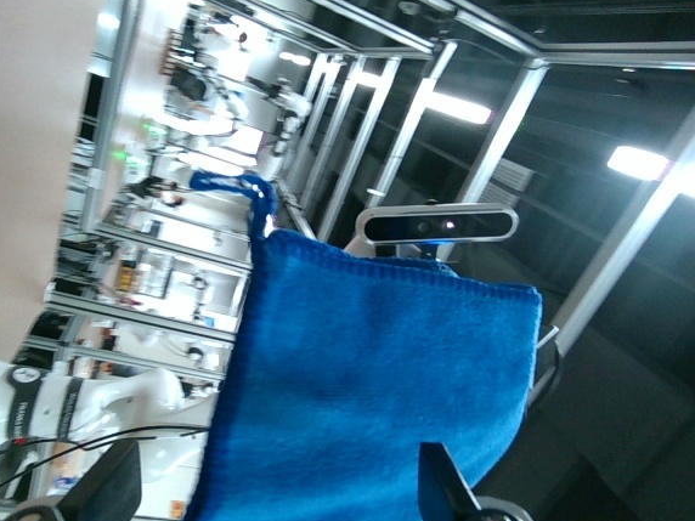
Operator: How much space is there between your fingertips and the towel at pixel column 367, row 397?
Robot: 4.0 cm.
